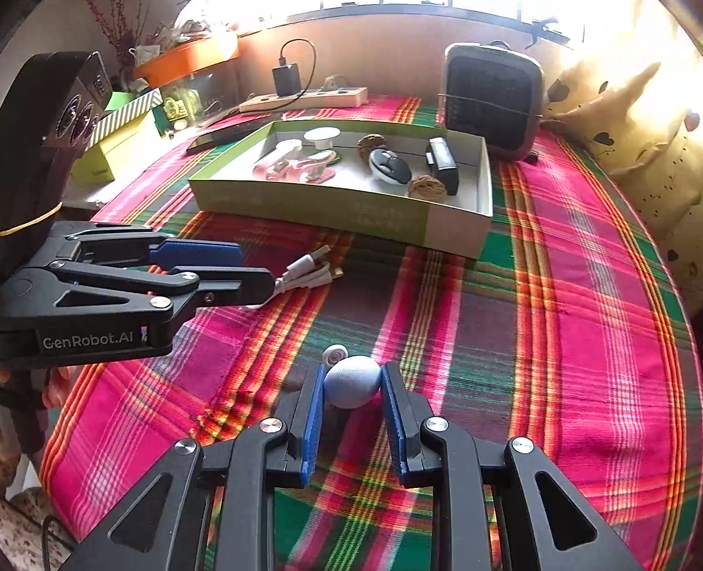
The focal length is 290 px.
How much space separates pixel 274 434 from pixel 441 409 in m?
0.079

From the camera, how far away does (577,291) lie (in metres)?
0.151

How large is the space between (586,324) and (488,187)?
11.2cm

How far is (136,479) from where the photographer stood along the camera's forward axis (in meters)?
0.092

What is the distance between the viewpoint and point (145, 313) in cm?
7.0

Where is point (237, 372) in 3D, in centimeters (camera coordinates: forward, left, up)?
(13.5, 5.9, -4.5)

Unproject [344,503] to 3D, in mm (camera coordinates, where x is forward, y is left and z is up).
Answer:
(93, 3, -90)

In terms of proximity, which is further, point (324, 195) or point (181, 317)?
point (324, 195)

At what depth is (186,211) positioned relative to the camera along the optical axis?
246mm

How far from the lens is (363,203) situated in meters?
0.173

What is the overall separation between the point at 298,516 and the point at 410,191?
209 millimetres

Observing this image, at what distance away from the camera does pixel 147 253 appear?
0.431ft

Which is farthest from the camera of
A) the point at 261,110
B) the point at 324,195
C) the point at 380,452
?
the point at 261,110

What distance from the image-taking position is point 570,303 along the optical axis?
0.147 meters

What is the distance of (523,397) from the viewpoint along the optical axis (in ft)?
0.376

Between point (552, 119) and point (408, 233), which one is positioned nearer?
point (408, 233)

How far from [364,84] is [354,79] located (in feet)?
0.081

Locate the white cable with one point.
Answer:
[306, 273]
